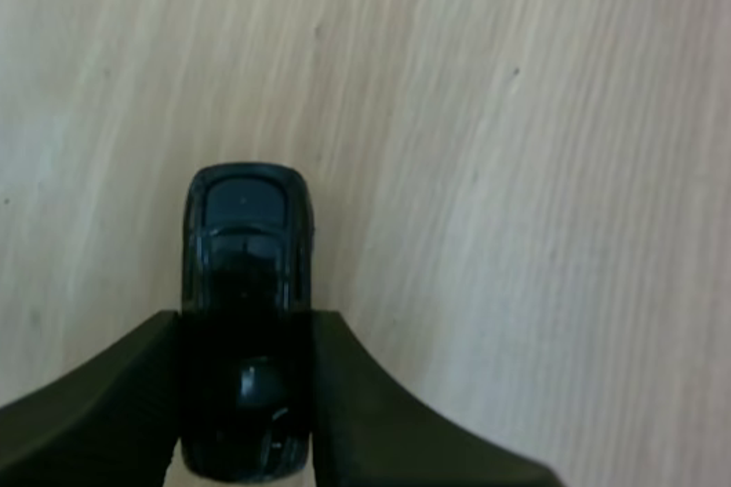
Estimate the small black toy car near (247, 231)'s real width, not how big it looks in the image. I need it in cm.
Approximately 2.5 cm
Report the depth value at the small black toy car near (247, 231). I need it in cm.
Approximately 10.8 cm
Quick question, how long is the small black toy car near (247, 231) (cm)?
Approximately 6.4 cm
